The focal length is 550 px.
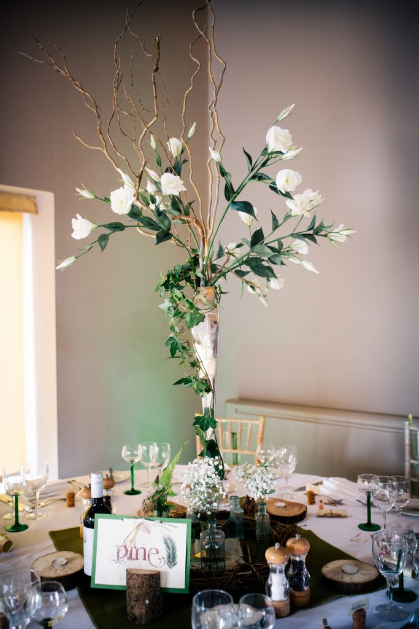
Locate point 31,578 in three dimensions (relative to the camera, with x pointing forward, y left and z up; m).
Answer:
(1.17, 0.38, -0.56)

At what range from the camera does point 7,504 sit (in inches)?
80.6

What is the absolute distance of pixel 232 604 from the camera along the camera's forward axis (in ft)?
3.40

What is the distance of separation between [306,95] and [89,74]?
137 centimetres

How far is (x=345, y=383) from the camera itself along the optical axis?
3.47 m

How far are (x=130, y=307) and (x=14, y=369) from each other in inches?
32.5

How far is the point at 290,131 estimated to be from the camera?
3586 mm

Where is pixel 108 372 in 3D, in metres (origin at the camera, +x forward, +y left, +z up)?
(3.51, 0.64, -0.37)

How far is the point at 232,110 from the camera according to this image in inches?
154

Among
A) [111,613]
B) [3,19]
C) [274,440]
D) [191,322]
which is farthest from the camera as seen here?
[274,440]

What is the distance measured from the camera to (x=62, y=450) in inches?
128

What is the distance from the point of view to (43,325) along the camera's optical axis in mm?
3270

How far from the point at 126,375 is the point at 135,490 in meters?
1.52

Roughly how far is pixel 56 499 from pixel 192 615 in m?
1.19

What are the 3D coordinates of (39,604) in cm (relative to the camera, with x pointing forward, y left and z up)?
(110, 34, -57)

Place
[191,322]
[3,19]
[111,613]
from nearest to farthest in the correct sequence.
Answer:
[111,613] < [191,322] < [3,19]

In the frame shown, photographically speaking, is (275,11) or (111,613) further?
(275,11)

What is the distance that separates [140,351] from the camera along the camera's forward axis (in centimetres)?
370

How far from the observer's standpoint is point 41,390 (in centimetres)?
329

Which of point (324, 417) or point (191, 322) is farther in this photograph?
point (324, 417)

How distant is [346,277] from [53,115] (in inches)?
78.7

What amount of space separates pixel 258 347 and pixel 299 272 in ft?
1.92
